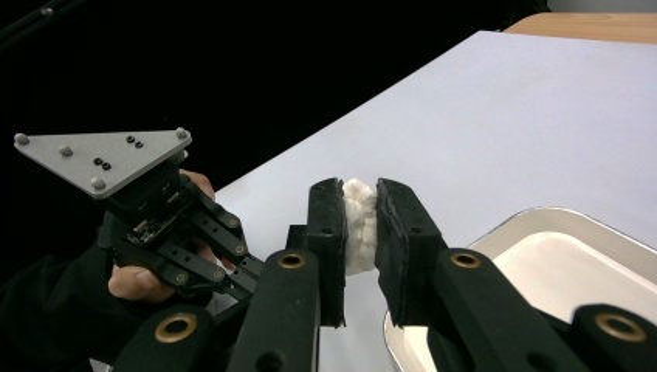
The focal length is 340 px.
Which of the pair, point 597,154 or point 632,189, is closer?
point 632,189

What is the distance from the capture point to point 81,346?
0.996 ft

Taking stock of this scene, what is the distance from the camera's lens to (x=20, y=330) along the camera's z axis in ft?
1.002

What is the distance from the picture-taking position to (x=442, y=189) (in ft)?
1.026

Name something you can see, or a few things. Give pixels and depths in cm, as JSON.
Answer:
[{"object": "end puffy white marshmallow", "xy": [357, 222], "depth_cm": 9.5}]

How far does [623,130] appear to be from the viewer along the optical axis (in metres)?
0.271

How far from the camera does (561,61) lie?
14.96 inches

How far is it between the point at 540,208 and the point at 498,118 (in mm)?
155

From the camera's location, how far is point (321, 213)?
0.281 feet

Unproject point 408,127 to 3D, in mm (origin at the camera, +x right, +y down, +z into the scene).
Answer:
(100, -72, 419)

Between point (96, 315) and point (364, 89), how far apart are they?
96.7 cm

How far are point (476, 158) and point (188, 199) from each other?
0.259 metres

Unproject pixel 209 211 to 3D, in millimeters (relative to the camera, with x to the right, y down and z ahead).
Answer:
(-86, 19, 245)

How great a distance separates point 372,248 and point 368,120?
15.96 inches

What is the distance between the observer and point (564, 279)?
0.205 metres

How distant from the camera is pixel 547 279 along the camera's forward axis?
21.0cm

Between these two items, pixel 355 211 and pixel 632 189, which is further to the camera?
pixel 632 189

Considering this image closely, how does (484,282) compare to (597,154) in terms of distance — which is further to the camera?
(597,154)
